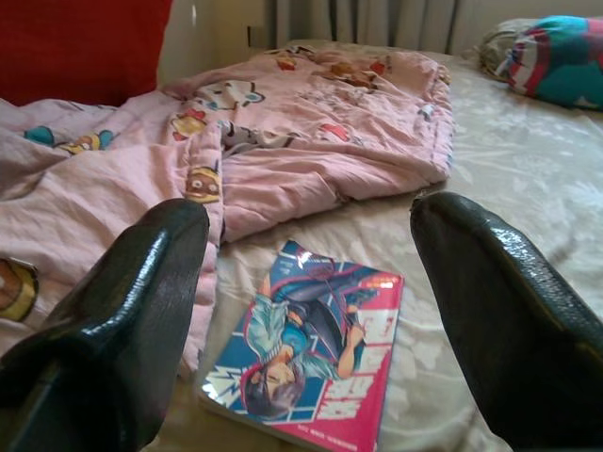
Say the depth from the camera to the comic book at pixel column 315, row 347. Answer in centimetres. 36.1 cm
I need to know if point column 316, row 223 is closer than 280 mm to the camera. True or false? False
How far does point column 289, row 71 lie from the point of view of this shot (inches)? 42.6 in
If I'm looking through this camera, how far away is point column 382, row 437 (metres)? 0.306 m
